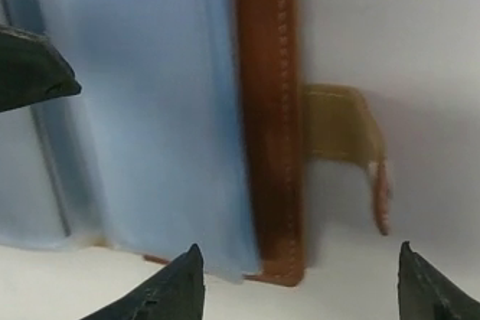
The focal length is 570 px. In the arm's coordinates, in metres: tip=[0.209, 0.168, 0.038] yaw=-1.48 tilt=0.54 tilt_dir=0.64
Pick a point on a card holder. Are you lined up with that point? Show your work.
Card holder: at (294, 123)
Going straight down, the gripper lands at: (326, 224)
Offset right in the image ~ -0.007 m
Offset up in the image ~ 0.033 m
Image right, in the arm's axes = (cos(yaw), sin(yaw)) = (cos(-1.48), sin(-1.48)) = (0.091, -0.996)
Image up, in the arm's axes = (-sin(yaw), cos(yaw)) = (0.996, 0.091)
Move = offset right * image right + offset up * image up = -0.007 * (0.091, -0.996) + 0.033 * (0.996, 0.091) = (0.032, 0.010) m
Target = tip + move = (0.209, 0.168) + (0.032, 0.010) = (0.241, 0.178) m
Distance to move = sqrt(0.032**2 + 0.010**2) = 0.034 m
Lined up (within 0.02 m)? 0.034 >= 0.02, so no
